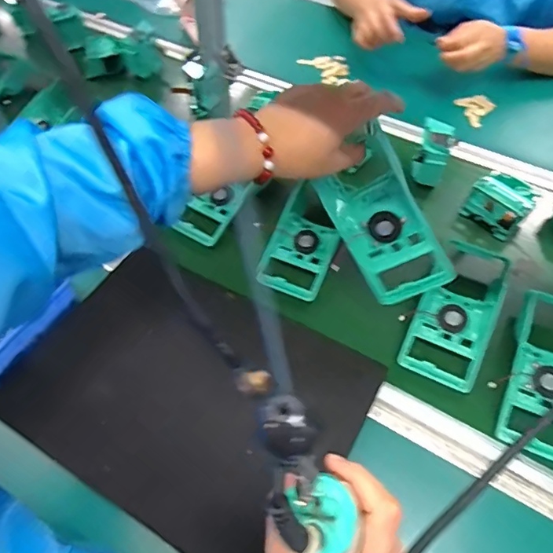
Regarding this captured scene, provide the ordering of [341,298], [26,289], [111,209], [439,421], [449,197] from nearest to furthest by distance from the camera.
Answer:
[26,289], [111,209], [439,421], [341,298], [449,197]

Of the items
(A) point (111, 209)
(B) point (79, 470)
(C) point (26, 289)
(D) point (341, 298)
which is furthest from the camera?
(D) point (341, 298)

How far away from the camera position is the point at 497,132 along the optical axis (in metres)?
0.824

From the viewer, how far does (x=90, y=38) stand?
34.98 inches

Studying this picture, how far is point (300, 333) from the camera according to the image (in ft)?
1.646

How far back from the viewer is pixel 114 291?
1.839 feet

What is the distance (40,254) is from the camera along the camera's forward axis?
306 millimetres

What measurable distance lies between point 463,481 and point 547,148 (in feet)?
2.025

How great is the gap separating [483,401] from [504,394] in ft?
0.073

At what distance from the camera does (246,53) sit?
1.114 meters

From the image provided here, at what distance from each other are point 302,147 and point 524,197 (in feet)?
1.276

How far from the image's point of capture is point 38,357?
1.706ft

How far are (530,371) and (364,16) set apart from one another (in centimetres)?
63.3

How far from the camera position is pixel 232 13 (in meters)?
1.083

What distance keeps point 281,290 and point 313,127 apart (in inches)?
9.38

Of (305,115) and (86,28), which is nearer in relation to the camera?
(305,115)

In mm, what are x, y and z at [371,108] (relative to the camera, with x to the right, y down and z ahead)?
(85, -152, 424)

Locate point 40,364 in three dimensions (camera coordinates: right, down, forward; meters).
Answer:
(-0.261, 0.097, 0.512)

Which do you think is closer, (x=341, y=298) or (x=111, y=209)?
(x=111, y=209)

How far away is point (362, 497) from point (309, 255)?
37.7 centimetres

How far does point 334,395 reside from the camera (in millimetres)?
485

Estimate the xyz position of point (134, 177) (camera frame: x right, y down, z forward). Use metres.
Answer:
(-0.104, -0.073, 0.340)

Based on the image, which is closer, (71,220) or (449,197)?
(71,220)
